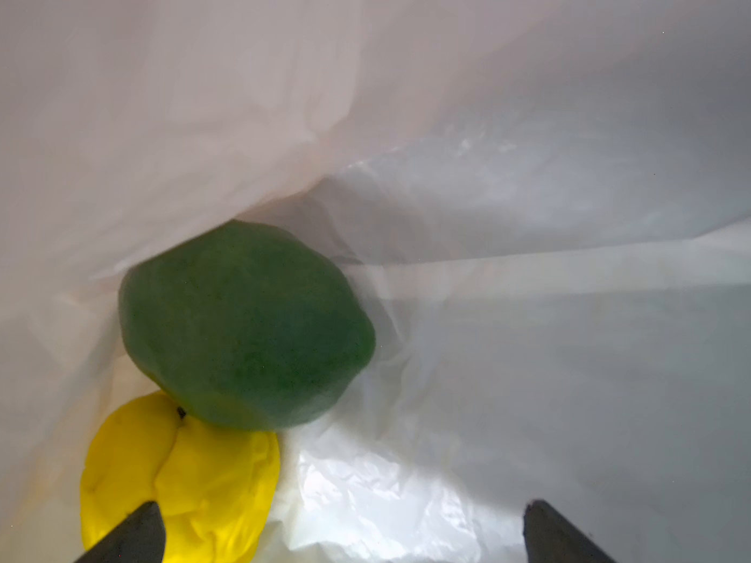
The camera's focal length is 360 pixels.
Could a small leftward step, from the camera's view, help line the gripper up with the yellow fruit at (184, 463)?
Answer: yes
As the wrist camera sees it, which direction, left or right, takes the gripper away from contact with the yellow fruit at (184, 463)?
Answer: right
